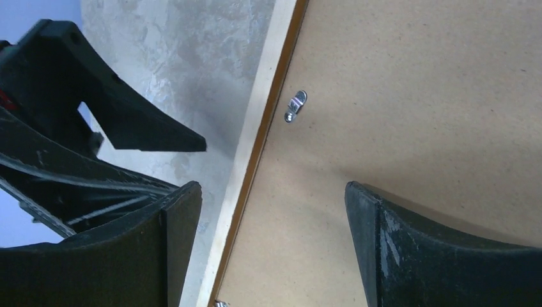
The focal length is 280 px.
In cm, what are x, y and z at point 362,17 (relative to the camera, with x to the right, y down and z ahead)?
(4.3, -7.0, 13.7)

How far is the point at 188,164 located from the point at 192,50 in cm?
10.8

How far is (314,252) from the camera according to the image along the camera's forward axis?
184 mm

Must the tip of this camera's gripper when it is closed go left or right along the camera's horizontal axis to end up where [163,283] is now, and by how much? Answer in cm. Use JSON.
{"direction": "left", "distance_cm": 3.9}

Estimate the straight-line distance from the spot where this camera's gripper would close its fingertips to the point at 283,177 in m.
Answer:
0.038

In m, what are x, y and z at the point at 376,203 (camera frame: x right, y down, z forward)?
(0.039, 0.018, 0.107)

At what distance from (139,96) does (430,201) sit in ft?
0.639

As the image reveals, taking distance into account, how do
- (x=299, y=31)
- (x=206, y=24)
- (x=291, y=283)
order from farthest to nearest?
(x=206, y=24) → (x=291, y=283) → (x=299, y=31)

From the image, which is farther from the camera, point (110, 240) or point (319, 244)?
point (319, 244)

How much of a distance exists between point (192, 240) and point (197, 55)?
0.563 feet

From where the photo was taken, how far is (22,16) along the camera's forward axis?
0.401 metres

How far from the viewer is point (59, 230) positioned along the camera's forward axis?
165mm

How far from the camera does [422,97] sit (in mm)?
126

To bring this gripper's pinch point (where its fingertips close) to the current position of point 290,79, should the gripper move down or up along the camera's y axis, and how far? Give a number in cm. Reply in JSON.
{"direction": "up", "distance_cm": 6.3}

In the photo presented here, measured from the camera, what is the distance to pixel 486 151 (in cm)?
11.5

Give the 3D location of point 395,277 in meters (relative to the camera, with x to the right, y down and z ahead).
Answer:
(0.038, 0.038, 0.088)

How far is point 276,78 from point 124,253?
127 millimetres

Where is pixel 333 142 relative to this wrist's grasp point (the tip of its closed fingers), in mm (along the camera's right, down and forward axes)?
(34, -24, 10)

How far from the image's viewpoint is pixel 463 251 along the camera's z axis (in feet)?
0.184

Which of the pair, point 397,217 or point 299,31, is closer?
point 397,217

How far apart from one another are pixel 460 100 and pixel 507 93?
0.016 m

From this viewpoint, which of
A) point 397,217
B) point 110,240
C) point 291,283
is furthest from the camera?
point 291,283

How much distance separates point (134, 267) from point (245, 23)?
176 millimetres

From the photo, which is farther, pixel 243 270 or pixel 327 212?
pixel 243 270

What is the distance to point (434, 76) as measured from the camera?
0.122 metres

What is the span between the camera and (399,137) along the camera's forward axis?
0.446 ft

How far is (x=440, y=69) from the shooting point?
0.394 feet
